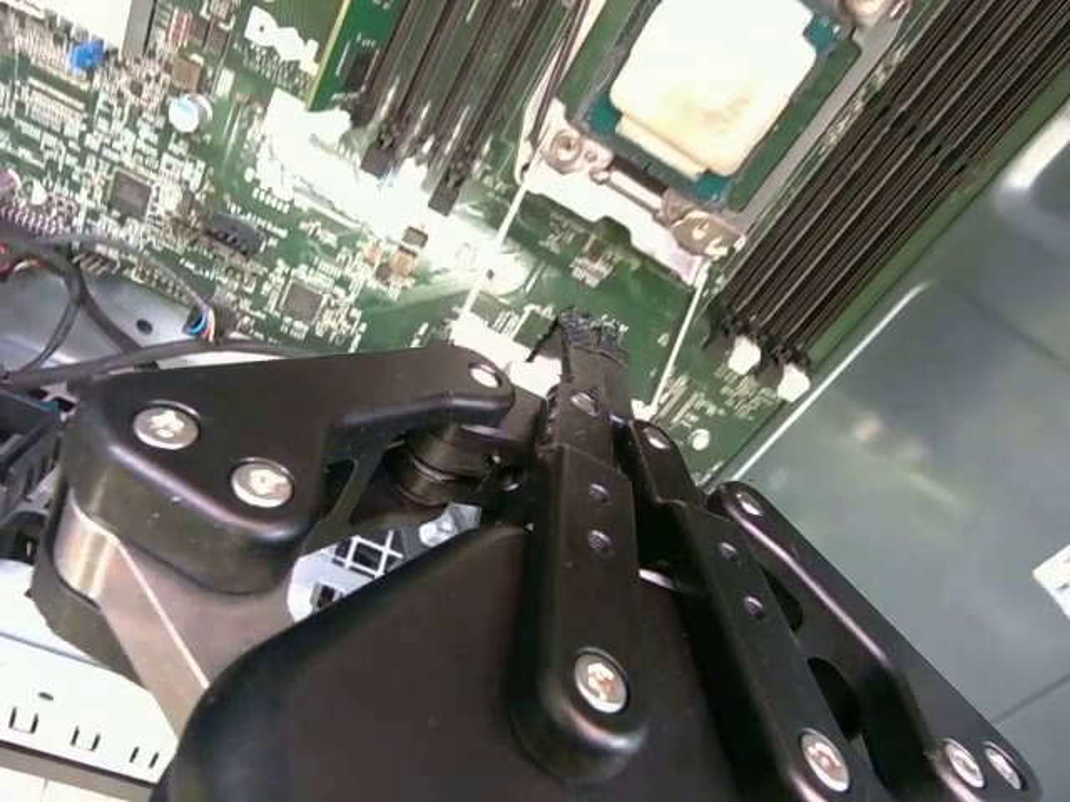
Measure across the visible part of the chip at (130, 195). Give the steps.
Actual size ≈ 1.1 cm
Edge pixels: (111, 190), (150, 201)
Size in pixels = √((150 − 111)² + (201 − 190)²) = 41 px
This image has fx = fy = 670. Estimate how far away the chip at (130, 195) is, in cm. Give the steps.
Depth = focal length × actual size / size in pixels = 670 × 1.1 / 41 = 18.0 cm
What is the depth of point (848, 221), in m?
0.201
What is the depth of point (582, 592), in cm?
7.2
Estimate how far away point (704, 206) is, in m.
0.194
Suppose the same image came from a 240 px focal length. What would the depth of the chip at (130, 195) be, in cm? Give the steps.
Depth = focal length × actual size / size in pixels = 240 × 1.1 / 41 = 6.4 cm
